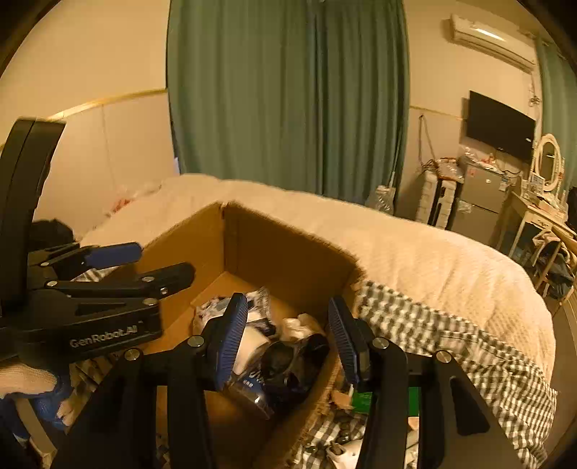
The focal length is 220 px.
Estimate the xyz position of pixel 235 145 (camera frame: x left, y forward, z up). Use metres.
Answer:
(0.326, 1.251, 0.587)

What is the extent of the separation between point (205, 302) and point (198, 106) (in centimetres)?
106.2

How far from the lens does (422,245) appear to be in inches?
16.28

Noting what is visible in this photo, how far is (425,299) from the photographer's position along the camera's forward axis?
1.014 feet

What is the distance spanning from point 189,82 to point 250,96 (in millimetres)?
490

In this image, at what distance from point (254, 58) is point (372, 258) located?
4.904 feet

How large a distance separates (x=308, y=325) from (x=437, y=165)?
174.5cm

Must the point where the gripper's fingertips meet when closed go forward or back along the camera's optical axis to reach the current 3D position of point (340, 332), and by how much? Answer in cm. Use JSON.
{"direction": "back", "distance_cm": 3.6}

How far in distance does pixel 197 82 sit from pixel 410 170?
1.861m

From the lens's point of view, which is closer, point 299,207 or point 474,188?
point 299,207

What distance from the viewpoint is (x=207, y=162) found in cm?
113.2

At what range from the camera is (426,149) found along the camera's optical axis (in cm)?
159.2

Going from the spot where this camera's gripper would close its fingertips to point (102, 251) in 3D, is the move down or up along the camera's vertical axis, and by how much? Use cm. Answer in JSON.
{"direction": "up", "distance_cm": 2.8}

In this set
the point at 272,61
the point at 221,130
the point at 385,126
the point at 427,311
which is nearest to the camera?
the point at 427,311

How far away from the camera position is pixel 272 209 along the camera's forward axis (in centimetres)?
57.7

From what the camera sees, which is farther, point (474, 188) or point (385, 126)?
point (385, 126)

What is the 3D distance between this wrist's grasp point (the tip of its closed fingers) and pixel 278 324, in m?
0.210

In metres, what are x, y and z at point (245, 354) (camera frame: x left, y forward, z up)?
(0.045, 0.207, -0.117)

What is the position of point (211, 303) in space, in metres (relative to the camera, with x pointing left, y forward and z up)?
(0.113, 0.304, -0.091)

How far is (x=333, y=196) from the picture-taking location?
240.3cm

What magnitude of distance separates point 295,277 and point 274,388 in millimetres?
167

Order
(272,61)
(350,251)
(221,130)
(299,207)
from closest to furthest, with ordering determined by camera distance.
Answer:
(350,251) < (299,207) < (221,130) < (272,61)

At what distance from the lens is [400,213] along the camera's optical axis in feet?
6.620

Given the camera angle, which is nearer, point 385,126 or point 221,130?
point 221,130

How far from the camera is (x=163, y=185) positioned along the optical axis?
79.3 centimetres

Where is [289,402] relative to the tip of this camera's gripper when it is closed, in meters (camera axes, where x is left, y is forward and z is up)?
(0.000, 0.053, -0.127)

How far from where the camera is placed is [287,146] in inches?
71.80
